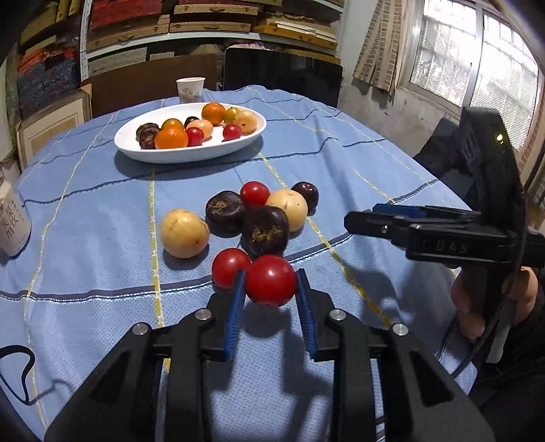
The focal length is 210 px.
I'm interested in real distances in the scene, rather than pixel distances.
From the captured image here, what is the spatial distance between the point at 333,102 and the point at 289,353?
6.195 feet

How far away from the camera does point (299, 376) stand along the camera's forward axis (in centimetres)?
10.9

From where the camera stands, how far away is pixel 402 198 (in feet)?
0.909

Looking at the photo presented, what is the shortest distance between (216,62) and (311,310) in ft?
4.769

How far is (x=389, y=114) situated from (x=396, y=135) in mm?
174

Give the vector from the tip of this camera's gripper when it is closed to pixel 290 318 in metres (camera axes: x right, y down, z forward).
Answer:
(0.016, 0.033, 0.010)

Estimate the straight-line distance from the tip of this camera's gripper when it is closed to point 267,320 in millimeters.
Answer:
34

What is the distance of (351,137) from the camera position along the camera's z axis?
0.409m

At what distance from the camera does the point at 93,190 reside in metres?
0.203

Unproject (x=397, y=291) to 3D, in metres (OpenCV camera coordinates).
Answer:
(0.118, 0.062, 0.160)

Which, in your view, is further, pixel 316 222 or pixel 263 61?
pixel 263 61

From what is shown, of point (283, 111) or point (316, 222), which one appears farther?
point (283, 111)

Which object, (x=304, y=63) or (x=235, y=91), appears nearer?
(x=235, y=91)

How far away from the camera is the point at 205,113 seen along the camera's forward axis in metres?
0.329

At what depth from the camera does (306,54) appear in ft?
3.821

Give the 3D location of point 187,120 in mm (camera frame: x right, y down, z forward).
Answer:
(-140, -177, 306)

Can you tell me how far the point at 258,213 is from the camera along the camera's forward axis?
16.3 cm

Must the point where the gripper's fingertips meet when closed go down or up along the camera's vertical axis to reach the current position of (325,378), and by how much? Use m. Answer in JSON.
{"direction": "down", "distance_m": 0.068}

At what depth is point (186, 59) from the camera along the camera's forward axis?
909mm

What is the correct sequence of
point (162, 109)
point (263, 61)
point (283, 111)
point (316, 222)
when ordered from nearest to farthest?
point (316, 222)
point (162, 109)
point (283, 111)
point (263, 61)

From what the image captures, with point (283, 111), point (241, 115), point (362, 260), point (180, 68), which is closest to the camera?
point (362, 260)

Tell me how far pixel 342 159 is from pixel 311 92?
1427mm

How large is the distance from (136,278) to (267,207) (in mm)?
124

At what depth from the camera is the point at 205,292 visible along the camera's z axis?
146mm

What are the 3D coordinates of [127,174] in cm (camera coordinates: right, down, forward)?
(-19.4, -6.8, 23.3)

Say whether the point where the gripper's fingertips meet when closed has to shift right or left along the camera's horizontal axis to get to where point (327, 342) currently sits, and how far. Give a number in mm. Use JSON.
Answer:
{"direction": "right", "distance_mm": 21}

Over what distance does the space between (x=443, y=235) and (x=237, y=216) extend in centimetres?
15.8
